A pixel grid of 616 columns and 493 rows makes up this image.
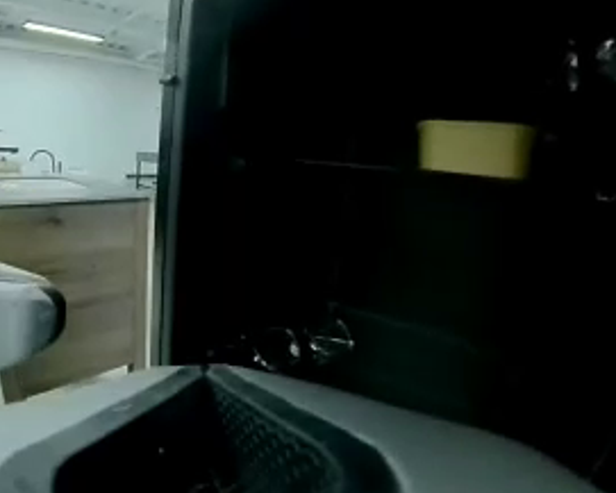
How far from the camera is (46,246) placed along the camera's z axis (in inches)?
26.89

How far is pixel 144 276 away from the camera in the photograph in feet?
3.06

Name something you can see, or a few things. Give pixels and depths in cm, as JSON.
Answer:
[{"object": "wooden counter", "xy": [55, 266], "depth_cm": 71.1}]

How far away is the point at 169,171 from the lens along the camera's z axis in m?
0.28

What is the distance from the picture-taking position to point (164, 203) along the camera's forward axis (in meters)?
0.28

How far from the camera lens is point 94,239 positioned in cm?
78.5

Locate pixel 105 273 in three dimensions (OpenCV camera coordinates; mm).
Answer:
(-542, 89, 831)

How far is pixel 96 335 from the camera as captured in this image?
84.4 centimetres

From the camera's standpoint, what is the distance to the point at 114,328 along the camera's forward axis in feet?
2.92

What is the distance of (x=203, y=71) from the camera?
0.26 m
